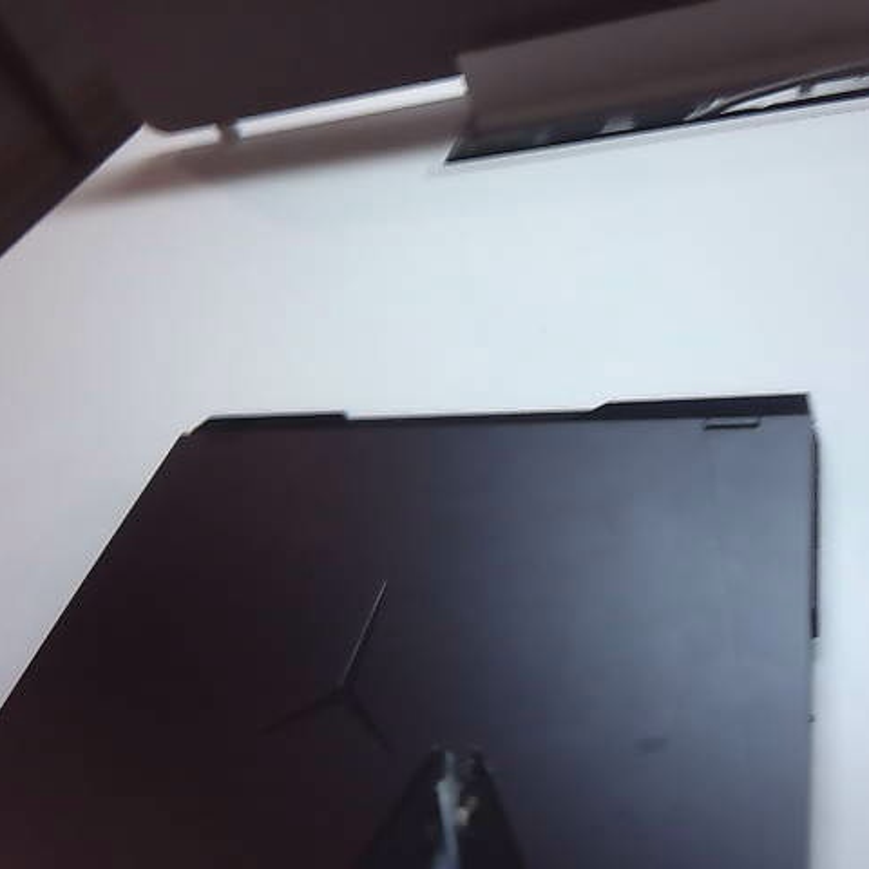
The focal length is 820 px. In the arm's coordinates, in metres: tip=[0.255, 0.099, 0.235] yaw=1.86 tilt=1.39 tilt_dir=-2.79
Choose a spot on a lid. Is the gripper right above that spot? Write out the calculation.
Lid: pixel (538, 618)
Where the gripper would land: below the image
Gap right in the image ≈ -0.054 m
Gap up in the image ≈ 0.151 m
Image right, in the arm's axes = (cos(yaw), sin(yaw)) = (cos(1.86), sin(1.86)) = (-0.285, 0.958)
Image up, in the arm's axes = (-sin(yaw), cos(yaw)) = (-0.958, -0.285)
Move = gap right × image right + gap up × image up = -0.054 × (-0.285, 0.958) + 0.151 × (-0.958, -0.285) = (-0.129, -0.095) m
New position = tip + move = (0.255, 0.099) + (-0.129, -0.095) = (0.126, 0.004) m
Length of the move = √((-0.129)² + (-0.095)²) = 0.160 m
Lined up (within 0.02 m)? 0.160 ≥ 0.02, so no
